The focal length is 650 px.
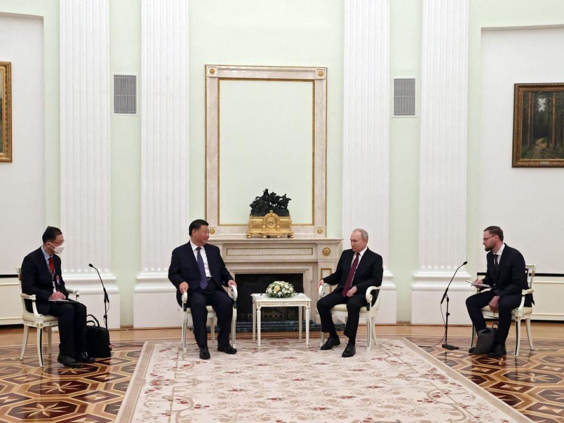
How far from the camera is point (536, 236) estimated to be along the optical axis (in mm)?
9883

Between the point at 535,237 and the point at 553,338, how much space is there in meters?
1.90

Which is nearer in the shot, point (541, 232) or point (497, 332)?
point (497, 332)

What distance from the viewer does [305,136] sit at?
9734mm

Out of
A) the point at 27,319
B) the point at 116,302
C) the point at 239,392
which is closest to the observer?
the point at 239,392

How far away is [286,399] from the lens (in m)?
5.62

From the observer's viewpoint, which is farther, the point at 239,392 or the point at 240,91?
the point at 240,91

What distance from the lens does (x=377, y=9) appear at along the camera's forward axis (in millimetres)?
9656

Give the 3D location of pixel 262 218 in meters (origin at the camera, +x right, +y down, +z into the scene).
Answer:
(-0.28, 0.11, 9.36)

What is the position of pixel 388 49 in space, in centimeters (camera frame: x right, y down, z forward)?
(160, -242, 966)

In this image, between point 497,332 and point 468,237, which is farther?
point 468,237

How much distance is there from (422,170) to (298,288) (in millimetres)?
2556

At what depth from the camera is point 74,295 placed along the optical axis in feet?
29.3

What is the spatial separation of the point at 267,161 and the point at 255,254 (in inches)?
56.5

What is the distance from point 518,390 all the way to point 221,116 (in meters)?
5.67

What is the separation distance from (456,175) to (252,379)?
16.2 ft

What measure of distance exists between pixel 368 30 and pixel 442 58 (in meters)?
1.18

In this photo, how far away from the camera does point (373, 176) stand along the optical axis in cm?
967

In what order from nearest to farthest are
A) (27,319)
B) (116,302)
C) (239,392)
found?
(239,392), (27,319), (116,302)

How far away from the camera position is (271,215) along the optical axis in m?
9.36

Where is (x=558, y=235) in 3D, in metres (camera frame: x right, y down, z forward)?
(4.21, 0.36, 9.84)

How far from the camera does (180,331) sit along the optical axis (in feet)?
29.7

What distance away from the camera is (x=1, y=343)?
8.12 m
